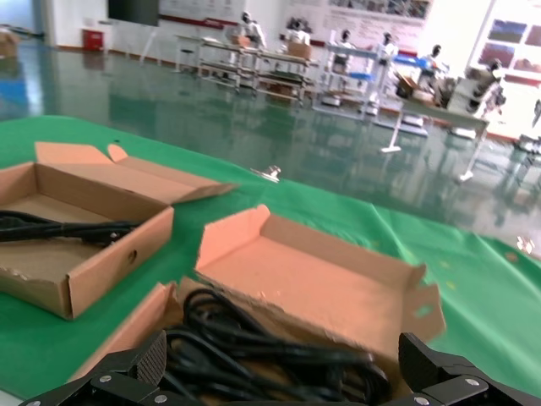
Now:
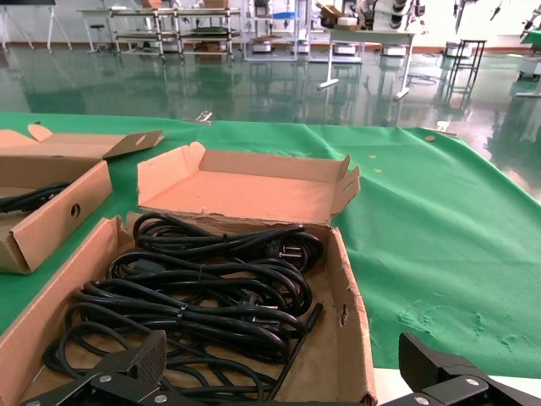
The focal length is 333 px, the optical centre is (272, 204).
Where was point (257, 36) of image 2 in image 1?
[329, 89]
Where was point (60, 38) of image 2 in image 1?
[153, 54]
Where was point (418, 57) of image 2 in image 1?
[487, 144]
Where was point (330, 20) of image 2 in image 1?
[405, 91]
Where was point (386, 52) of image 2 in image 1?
[455, 131]
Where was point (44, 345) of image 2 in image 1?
out of view
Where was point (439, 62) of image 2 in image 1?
[508, 152]
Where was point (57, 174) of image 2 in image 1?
[124, 207]
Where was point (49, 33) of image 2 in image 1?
[145, 49]
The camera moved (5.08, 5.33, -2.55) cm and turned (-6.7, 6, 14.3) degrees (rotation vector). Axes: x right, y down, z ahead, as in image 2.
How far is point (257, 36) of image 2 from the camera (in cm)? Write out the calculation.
In image 1: (329, 89)
Lens distortion: small
With the camera's turn undone = (329, 89) rotated by (6.7, -6, -14.3) degrees = (260, 38)
Disparity in x = 260 - 257 = 3 px, too small to triangulate
Depth by eye ≈ 481.5 cm
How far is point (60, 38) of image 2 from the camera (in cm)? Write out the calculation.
In image 1: (153, 54)
Lens distortion: small
With the camera's turn undone = (153, 54) rotated by (6.7, -6, -14.3) degrees = (61, 39)
Disparity in x = 61 - 60 = 1 px, too small to triangulate
Depth by eye ≈ 554.4 cm
